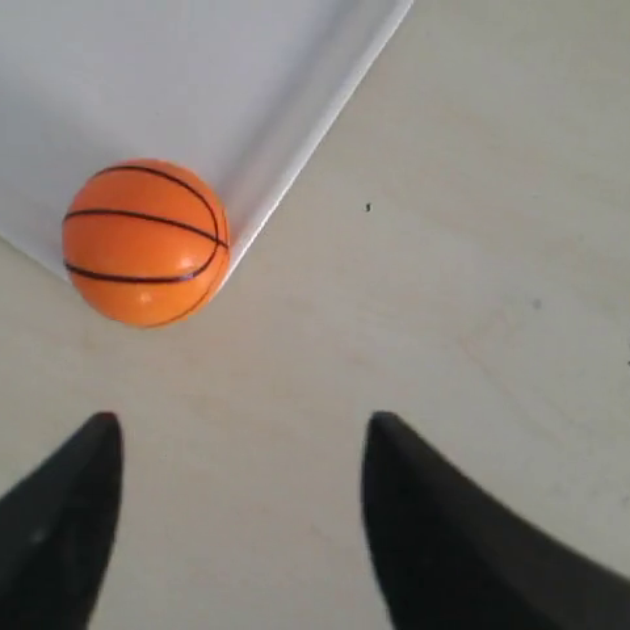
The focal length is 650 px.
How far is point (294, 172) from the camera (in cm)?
26.4
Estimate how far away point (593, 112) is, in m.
0.262
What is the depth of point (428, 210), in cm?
26.3
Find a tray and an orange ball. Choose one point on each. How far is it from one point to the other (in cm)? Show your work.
Tray: pixel (1, 101), depth ≈ 27.3 cm
Orange ball: pixel (147, 235), depth ≈ 20.8 cm
Gap in the image plane ≈ 9.4 cm
Depth gap = 27.3 - 20.8 = 6.5 cm
Total distance = √(gap in the image plane² + depth gap²) = √(9.4² + 6.5²) = 11.4 cm
